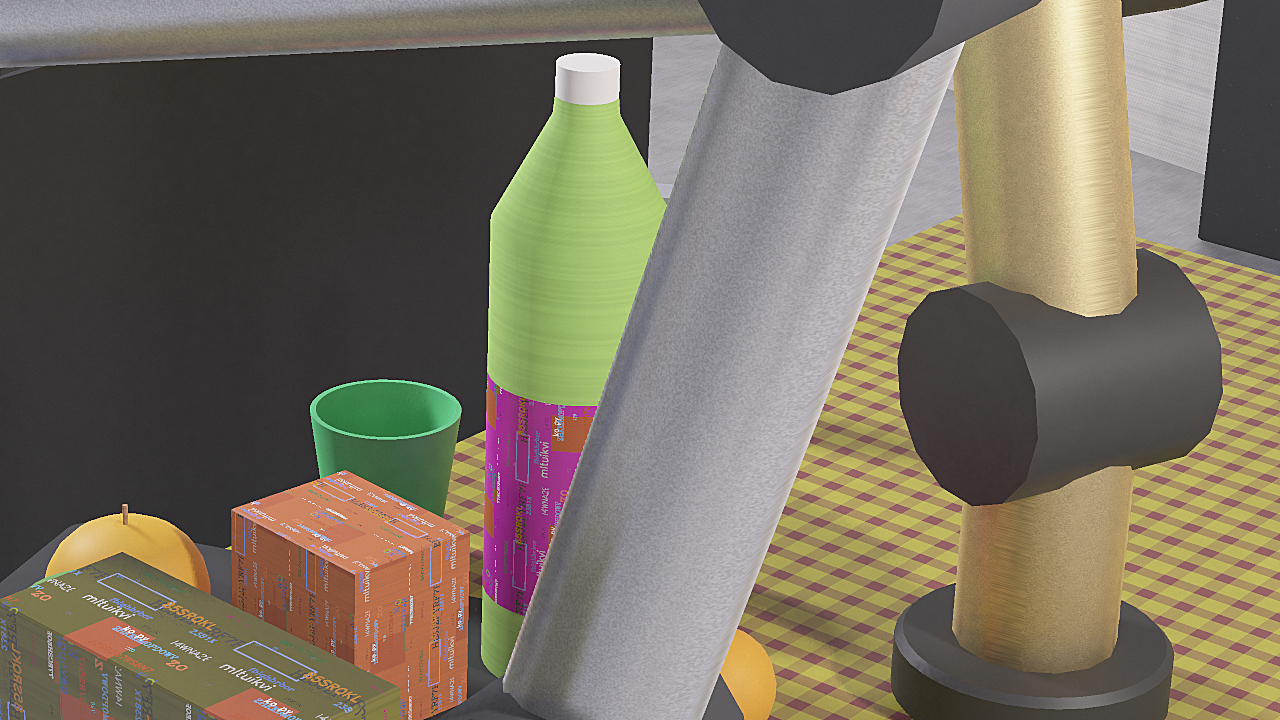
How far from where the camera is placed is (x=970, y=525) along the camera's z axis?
1.563 meters

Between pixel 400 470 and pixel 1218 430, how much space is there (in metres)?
0.536

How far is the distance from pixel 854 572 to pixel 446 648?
27.3 centimetres

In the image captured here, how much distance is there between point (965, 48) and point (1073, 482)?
0.689ft

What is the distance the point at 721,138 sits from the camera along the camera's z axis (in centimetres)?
103.5

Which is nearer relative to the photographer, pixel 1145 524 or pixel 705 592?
pixel 705 592

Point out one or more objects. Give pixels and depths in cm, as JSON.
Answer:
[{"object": "box", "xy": [361, 583], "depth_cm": 150.8}]

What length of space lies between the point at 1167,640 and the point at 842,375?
0.431 m

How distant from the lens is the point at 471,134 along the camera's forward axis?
7.643ft

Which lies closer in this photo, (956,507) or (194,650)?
(194,650)

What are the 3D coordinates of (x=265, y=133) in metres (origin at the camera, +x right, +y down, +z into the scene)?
(-0.248, -0.150, 2.154)

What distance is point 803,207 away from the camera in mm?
1030

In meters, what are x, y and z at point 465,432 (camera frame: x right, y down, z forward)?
(-0.130, 0.054, 2.418)

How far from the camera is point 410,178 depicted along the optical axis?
2288 millimetres

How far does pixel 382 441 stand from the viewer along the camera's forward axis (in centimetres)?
166.7

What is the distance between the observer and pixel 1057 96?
148.3 centimetres

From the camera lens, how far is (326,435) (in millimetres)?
1680

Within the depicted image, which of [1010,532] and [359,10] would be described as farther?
[1010,532]
